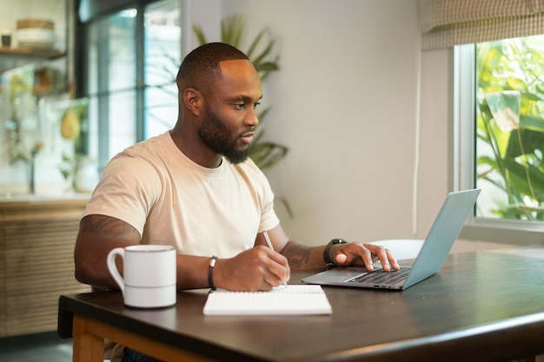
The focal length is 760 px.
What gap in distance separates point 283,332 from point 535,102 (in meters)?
2.18

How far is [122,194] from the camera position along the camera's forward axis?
1814 mm

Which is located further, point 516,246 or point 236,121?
point 516,246

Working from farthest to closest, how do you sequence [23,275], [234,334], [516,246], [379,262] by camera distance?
[23,275]
[516,246]
[379,262]
[234,334]

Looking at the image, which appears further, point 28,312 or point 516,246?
point 28,312

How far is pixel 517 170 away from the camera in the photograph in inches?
123

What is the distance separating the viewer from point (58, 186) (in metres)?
3.74

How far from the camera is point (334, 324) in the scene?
50.1 inches

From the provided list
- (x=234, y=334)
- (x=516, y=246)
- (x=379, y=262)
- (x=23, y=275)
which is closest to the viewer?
(x=234, y=334)

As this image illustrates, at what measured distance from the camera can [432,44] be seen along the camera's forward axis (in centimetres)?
326

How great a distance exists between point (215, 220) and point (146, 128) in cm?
230

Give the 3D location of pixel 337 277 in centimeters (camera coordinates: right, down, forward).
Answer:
(15, 23, 178)

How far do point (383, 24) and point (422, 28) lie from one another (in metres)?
0.32

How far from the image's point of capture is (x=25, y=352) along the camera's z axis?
374 centimetres

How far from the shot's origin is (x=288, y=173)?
166 inches

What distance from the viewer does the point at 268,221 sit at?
2.34 m

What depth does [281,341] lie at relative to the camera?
1.14 m

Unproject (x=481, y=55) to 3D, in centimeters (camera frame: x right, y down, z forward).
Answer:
(89, -53, 324)

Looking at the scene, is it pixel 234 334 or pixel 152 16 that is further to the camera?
pixel 152 16

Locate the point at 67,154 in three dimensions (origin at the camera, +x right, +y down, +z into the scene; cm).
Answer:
(-102, -13, 379)

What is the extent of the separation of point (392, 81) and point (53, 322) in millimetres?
2051

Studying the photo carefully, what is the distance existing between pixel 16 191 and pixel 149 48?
3.88 ft

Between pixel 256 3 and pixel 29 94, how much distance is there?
149cm
